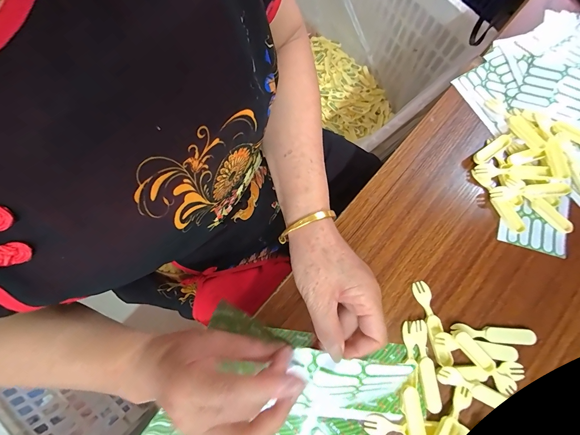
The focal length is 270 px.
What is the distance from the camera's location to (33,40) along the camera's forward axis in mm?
128

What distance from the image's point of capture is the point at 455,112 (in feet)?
1.37

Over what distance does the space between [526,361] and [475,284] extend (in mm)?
104

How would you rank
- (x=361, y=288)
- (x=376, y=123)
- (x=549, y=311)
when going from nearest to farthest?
1. (x=361, y=288)
2. (x=549, y=311)
3. (x=376, y=123)

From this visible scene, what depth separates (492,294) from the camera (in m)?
0.37

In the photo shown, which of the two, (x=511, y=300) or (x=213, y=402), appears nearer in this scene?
(x=213, y=402)

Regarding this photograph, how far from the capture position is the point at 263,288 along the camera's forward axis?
475 mm

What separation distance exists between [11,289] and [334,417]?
0.34 m

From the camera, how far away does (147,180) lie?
0.638 feet

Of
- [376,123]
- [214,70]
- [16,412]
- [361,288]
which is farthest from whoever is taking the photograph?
[376,123]

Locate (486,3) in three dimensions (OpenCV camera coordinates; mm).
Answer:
(893, -976, 1248)

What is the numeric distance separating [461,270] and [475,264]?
23 mm

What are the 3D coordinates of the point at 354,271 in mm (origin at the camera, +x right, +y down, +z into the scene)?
(56, 46, 236)

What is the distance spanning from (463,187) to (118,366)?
47.3cm

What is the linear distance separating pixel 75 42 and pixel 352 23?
1.12 meters

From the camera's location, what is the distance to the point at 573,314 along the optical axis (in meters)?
0.36

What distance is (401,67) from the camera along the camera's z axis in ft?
3.20

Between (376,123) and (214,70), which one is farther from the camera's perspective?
(376,123)

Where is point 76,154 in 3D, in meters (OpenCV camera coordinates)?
(-0.122, -0.036, 0.157)

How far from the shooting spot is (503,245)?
1.254 feet

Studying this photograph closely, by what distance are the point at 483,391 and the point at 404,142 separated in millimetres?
344

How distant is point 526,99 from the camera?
1.371 ft

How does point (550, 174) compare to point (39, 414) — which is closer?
point (550, 174)
